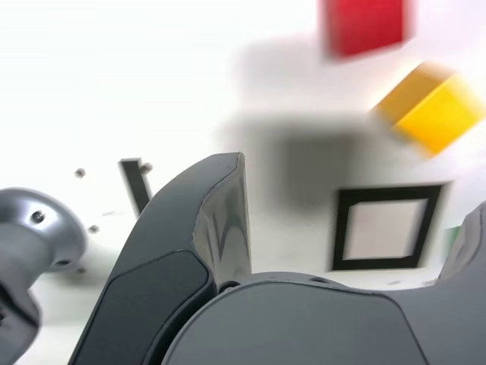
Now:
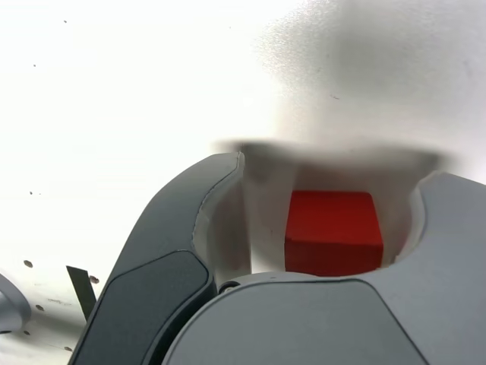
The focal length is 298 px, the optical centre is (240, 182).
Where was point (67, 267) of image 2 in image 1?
[121, 162]
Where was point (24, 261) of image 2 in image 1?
[75, 173]
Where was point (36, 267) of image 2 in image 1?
[89, 174]
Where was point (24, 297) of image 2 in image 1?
[79, 219]
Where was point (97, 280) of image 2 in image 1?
[151, 169]
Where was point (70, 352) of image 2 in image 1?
hidden
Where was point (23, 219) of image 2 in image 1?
[73, 115]
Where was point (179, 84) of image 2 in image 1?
out of view
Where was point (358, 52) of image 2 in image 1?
out of view
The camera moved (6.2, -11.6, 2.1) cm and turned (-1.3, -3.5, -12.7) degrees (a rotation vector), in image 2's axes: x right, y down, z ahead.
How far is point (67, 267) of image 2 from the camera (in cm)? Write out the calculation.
Match in image 1: (121, 162)
Lens distortion: small
With the camera's turn undone = (121, 162) rotated by (1.3, 3.5, 12.7) degrees = (149, 133)
Parallax in y = 133 - 267 = -134 px
Pixels from centre = 133 - 182 = -49 px
Depth = (focal length * move down - pixels from centre * move ahead) / parallax = (298 * (-11.6) - (-49) * 2.1) / (-134) = (-3456.8 - (-102.9)) / (-134) = -3353.9 / (-134) = 25.0 cm
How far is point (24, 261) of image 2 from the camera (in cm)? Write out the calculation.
Match in image 1: (75, 173)
Lens distortion: small
With the camera's turn undone = (75, 173) rotated by (1.3, 3.5, 12.7) degrees = (104, 134)
Parallax in y = 134 - 261 = -127 px
Pixels from centre = 134 - 182 = -48 px
Depth = (focal length * move down - pixels from centre * move ahead) / parallax = (298 * (-11.6) - (-48) * 2.1) / (-127) = (-3456.8 - (-100.8)) / (-127) = -3356 / (-127) = 26.4 cm
